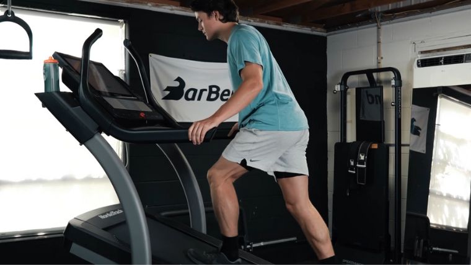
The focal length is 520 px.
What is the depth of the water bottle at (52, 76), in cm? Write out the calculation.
Edges: (50, 56), (52, 91)
Physical size ≈ 17.2 cm
Size in the image = √((52 − 50)² + (91 − 56)²) = 35 px
Depth = focal length × physical size ÷ size in the image = 520 × 17.2 ÷ 35 = 255.5 cm
